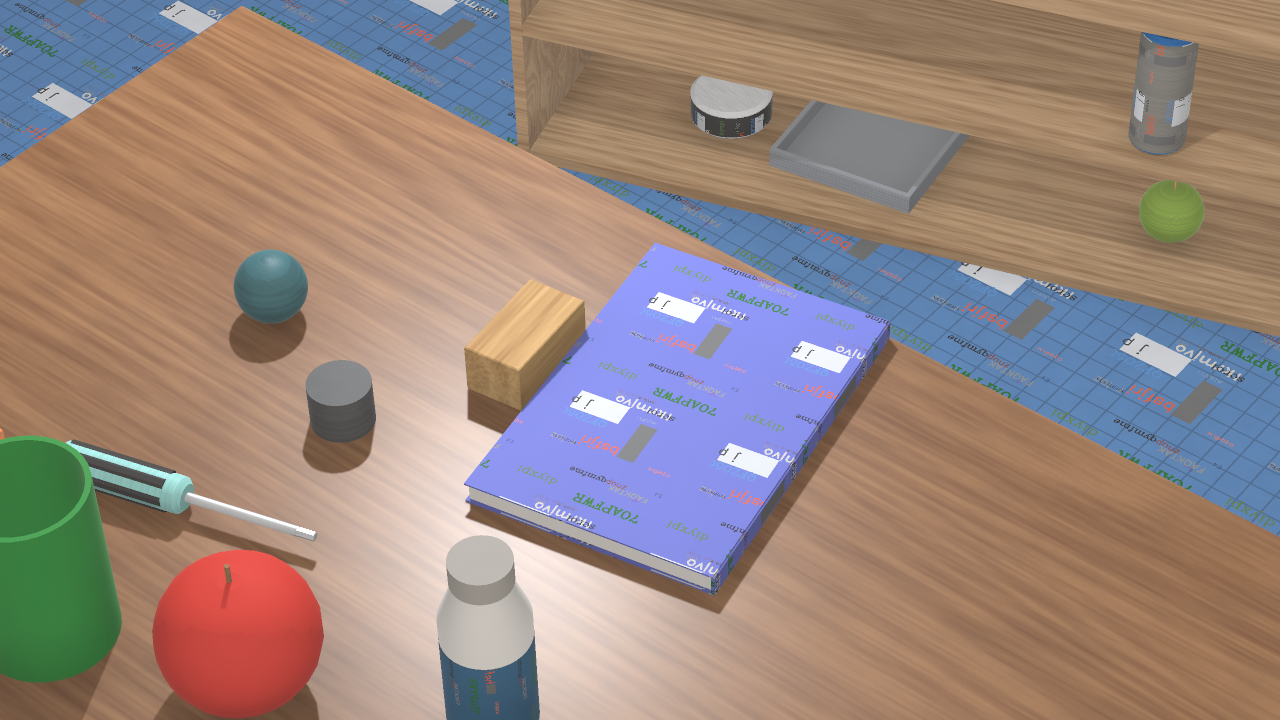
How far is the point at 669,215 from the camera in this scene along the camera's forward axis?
290.6 centimetres

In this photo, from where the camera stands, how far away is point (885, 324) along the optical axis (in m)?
1.530

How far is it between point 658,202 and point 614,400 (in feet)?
4.727

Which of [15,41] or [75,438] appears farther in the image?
[15,41]

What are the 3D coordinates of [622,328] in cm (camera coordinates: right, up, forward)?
(-0.9, 1.7, 153.2)

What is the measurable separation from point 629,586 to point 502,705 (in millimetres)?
134

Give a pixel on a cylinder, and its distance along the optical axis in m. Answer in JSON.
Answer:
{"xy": [340, 401], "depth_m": 1.476}

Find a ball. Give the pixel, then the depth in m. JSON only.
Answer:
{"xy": [270, 286], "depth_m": 1.531}

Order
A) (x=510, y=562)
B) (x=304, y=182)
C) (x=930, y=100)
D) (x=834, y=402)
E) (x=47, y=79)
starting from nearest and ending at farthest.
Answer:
(x=510, y=562)
(x=834, y=402)
(x=304, y=182)
(x=930, y=100)
(x=47, y=79)

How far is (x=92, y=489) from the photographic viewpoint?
1339mm

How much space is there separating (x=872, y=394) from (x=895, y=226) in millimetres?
1372

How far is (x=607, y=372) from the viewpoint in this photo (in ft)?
4.945

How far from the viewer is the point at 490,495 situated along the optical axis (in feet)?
4.755

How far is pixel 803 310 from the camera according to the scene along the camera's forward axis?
5.050 feet

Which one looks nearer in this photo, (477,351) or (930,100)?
(477,351)

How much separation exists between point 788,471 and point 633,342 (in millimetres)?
124

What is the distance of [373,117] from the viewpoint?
1688 mm

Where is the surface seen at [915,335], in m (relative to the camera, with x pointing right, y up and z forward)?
(0.265, 0.024, 2.770)

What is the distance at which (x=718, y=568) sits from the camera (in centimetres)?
140.5
